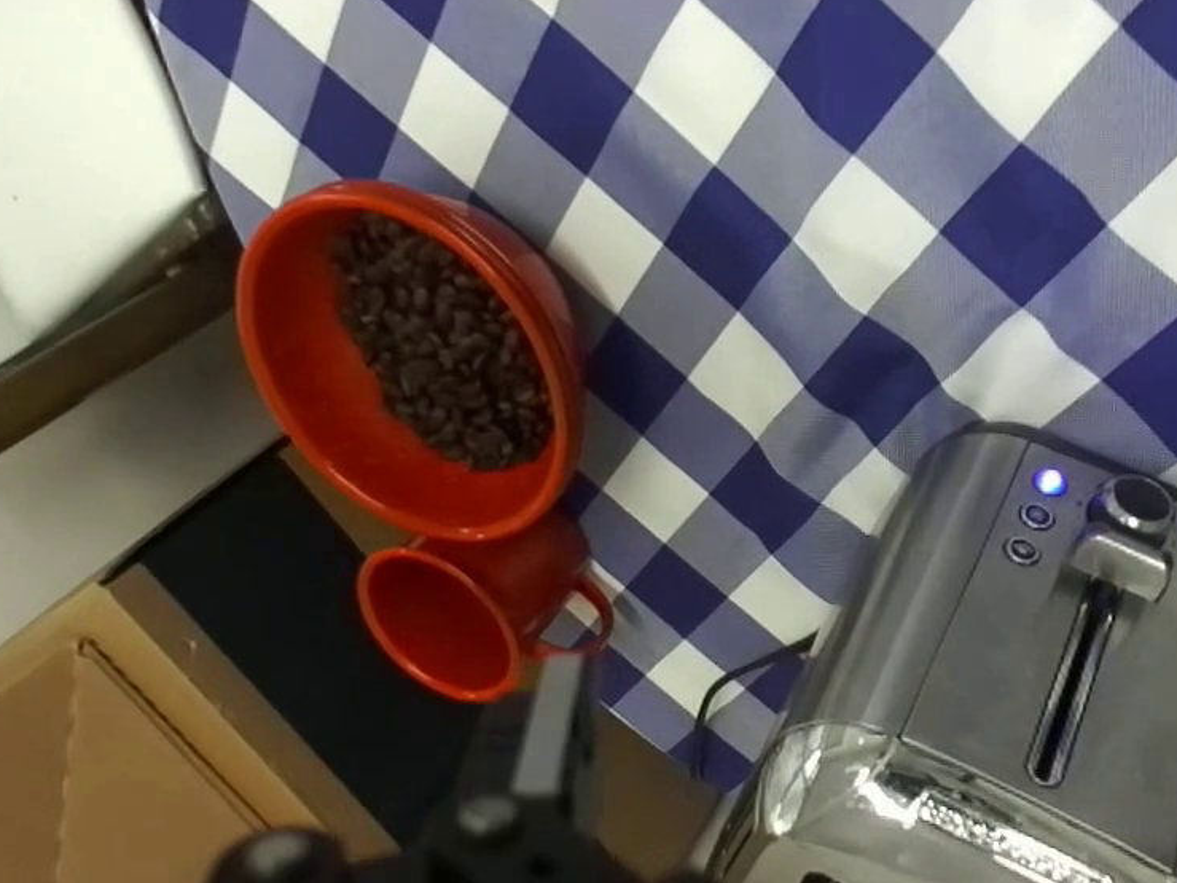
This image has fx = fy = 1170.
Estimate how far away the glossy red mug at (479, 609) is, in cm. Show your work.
Actual size ≈ 10.6 cm
Opposite edges: (380, 646), (582, 571)
Size in pixels = sqrt((582 - 380)^2 + (646 - 571)^2) = 215 px
Distance = focal length * actual size / size in pixels = 1170 * 10.6 / 215 = 57.7 cm
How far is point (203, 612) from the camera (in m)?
0.85
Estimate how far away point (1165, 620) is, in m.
0.37
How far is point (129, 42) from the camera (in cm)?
76.6
